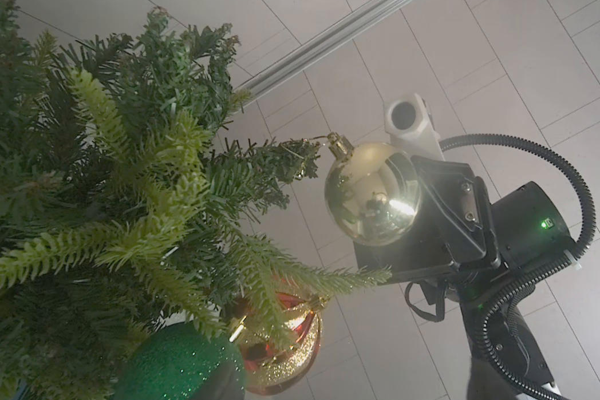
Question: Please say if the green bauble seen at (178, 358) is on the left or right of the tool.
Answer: left

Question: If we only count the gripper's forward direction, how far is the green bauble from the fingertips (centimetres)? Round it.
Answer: approximately 4 cm

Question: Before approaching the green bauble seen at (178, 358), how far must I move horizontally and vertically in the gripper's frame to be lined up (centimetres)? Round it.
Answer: 7 cm left, then 6 cm down

